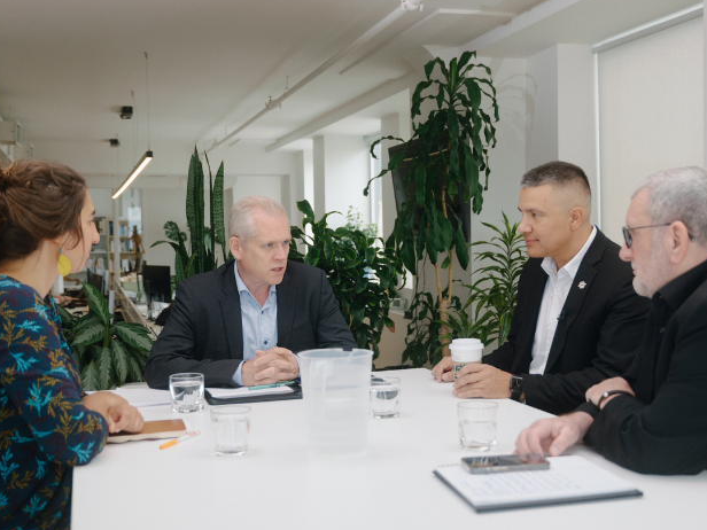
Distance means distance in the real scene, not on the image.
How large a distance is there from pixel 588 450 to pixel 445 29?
466 cm

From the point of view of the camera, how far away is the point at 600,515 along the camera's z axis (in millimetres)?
1108

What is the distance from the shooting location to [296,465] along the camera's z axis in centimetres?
142

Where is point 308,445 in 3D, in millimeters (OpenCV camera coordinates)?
(-95, 379, 1528)

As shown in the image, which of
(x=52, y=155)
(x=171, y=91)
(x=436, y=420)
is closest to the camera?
(x=436, y=420)

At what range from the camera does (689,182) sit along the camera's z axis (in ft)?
5.11

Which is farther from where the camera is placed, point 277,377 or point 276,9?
point 276,9

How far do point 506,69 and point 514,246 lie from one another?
59.3 inches

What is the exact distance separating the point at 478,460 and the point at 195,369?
125 centimetres

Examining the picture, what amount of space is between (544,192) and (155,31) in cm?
409

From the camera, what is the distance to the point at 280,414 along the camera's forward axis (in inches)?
74.6

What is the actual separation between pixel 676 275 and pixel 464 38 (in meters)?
4.69

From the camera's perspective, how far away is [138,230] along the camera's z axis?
43.0 ft

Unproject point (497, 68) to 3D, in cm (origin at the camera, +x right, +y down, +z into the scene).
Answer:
(120, -164, 612)

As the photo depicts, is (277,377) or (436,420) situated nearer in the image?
(436,420)

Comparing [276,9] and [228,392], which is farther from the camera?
[276,9]

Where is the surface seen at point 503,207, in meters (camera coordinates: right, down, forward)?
(1.27, -0.49, 6.15)

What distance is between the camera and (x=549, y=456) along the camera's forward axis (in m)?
1.45

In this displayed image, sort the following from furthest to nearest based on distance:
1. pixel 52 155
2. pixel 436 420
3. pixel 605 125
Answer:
pixel 52 155 > pixel 605 125 > pixel 436 420

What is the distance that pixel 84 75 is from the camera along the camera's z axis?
23.7 ft

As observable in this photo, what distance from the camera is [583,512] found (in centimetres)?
112

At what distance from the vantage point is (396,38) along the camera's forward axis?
591 cm

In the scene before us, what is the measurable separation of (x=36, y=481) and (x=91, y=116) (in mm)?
8838
